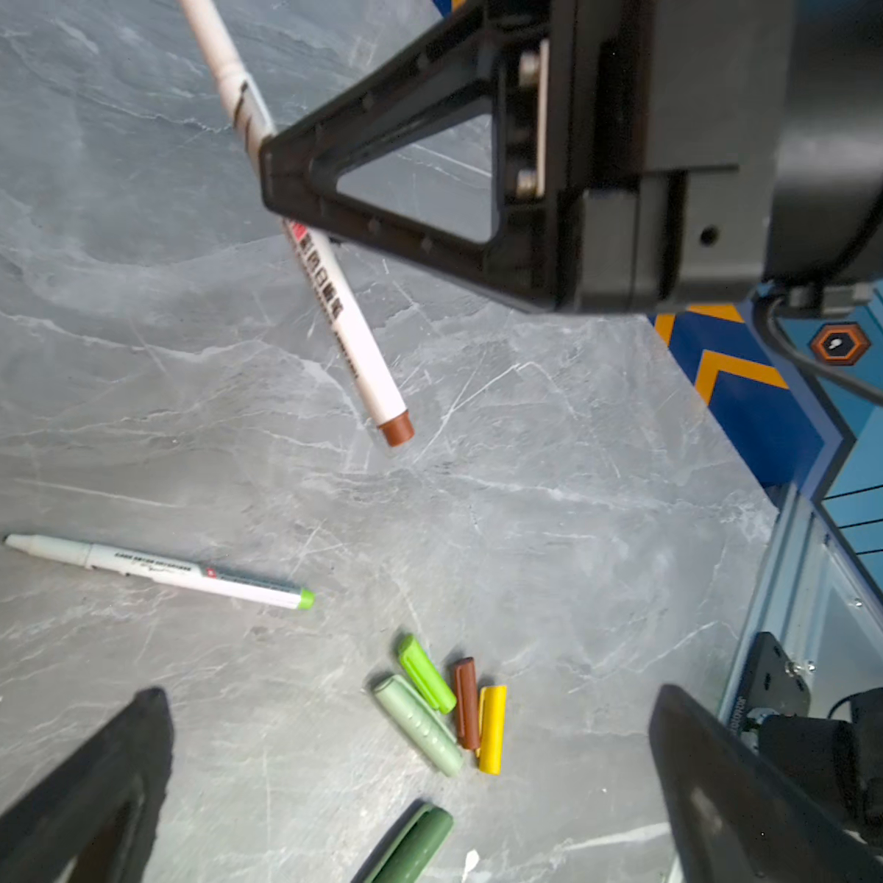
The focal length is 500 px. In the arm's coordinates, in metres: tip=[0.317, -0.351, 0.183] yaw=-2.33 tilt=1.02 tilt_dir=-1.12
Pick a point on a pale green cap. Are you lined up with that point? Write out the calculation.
Pale green cap: pixel (418, 725)
Where the gripper would land if lowered vertically: (230, 701)
Error right in the image ≈ 0.093 m
Error up in the image ≈ -0.011 m
Image right, in the arm's axes = (cos(yaw), sin(yaw)) = (cos(-2.33), sin(-2.33)) = (-0.688, -0.725)
Image up, in the arm's axes = (-sin(yaw), cos(yaw)) = (0.725, -0.688)
Move = error right × image right + error up × image up = 0.093 × (-0.688, -0.725) + (-0.011) × (0.725, -0.688) = (-0.072, -0.060) m
New position = tip + move = (0.317, -0.351) + (-0.072, -0.060) = (0.245, -0.411) m
Distance to move = √((-0.072)² + (-0.060)²) = 0.094 m
Lined up (within 0.02 m)? 0.094 ≥ 0.02, so no
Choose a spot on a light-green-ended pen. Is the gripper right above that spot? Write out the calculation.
Light-green-ended pen: pixel (162, 569)
Where the gripper would land if lowered vertically: (230, 701)
Error right in the image ≈ -0.040 m
Error up in the image ≈ 0.049 m
Image right, in the arm's axes = (cos(yaw), sin(yaw)) = (cos(-2.33), sin(-2.33)) = (-0.688, -0.725)
Image up, in the arm's axes = (-sin(yaw), cos(yaw)) = (0.725, -0.688)
Move = error right × image right + error up × image up = -0.040 × (-0.688, -0.725) + 0.049 × (0.725, -0.688) = (0.063, -0.005) m
New position = tip + move = (0.317, -0.351) + (0.063, -0.005) = (0.380, -0.356) m
Distance to move = √(0.063² + (-0.005)²) = 0.063 m
Lined up (within 0.02 m)? 0.063 ≥ 0.02, so no
